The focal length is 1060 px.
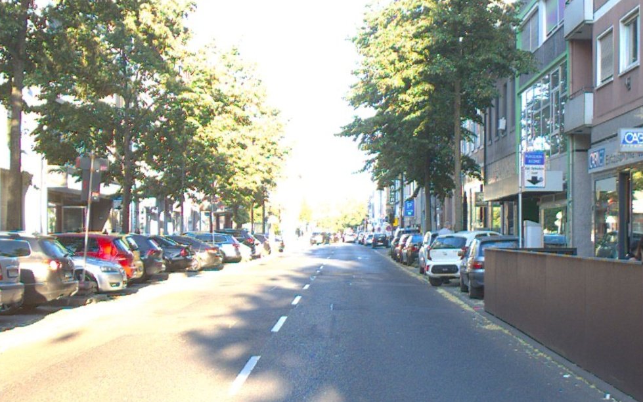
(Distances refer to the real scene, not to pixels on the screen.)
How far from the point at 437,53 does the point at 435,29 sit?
79 cm

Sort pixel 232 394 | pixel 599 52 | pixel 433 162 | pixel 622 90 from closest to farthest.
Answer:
pixel 232 394 → pixel 622 90 → pixel 599 52 → pixel 433 162

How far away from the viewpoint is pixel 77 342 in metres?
15.1

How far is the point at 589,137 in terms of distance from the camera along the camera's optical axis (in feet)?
106

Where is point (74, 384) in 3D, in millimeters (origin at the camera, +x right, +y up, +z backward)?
(-2455, -1744, -10635)

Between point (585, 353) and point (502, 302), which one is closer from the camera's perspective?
point (585, 353)

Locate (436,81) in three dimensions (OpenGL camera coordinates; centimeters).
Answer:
(371, 364, -3403)

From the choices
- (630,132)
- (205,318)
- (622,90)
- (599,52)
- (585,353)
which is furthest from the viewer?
(599,52)

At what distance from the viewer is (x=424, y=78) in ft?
110

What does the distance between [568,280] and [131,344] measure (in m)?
5.82

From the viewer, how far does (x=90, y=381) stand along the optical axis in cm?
1093

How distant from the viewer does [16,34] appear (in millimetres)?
24885

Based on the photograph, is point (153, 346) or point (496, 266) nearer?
point (153, 346)

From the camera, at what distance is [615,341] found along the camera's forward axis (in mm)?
10967

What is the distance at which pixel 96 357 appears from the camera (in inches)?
505

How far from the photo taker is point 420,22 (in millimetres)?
33267

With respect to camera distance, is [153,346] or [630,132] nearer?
[153,346]

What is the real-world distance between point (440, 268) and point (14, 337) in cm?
1622

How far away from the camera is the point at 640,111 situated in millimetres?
25199

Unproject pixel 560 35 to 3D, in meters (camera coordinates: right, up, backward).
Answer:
(7.89, 5.22, -34.84)

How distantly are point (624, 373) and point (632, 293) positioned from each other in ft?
2.64

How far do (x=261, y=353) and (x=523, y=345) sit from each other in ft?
12.9

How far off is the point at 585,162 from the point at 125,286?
14948 mm
